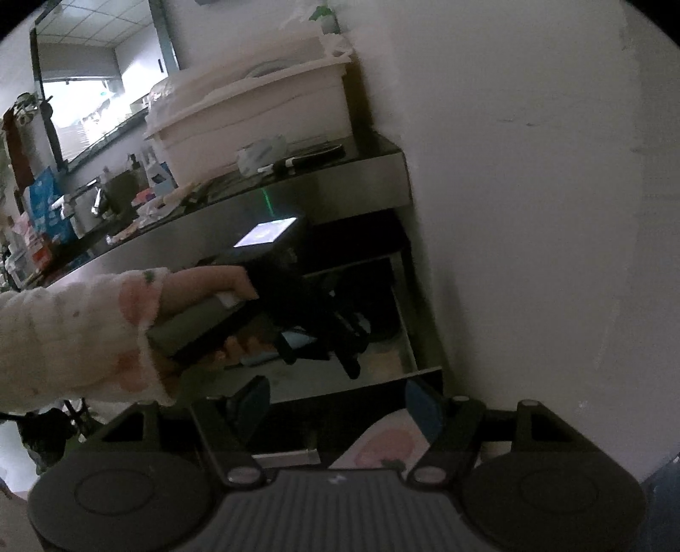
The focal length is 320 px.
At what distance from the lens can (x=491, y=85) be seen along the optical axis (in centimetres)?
10.7

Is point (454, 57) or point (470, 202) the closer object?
point (454, 57)

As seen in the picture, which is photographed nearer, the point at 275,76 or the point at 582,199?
the point at 582,199

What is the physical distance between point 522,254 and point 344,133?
474 millimetres

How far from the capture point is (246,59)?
1.524 ft

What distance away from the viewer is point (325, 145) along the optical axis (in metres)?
0.44

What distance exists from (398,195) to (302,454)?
1.073 feet

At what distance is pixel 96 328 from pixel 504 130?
0.996 feet

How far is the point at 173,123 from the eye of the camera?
44.3 centimetres

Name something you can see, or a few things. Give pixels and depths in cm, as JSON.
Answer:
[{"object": "white plastic bin", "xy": [251, 111], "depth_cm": 46.3}, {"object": "dark countertop", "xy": [297, 187], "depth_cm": 36.0}, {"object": "white wall", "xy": [531, 212], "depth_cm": 11.9}]

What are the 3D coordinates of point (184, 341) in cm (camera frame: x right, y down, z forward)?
(-11.9, 2.5, 22.0)

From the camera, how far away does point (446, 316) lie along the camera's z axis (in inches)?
13.88

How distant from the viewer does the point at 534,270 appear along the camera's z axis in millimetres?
131

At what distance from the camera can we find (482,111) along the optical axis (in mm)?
128

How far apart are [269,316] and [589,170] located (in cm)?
25.4

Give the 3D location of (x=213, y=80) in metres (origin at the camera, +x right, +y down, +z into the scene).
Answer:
(-0.245, -0.438, 0.456)

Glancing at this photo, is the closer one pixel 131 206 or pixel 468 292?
pixel 468 292

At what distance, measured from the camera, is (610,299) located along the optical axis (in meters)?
0.08
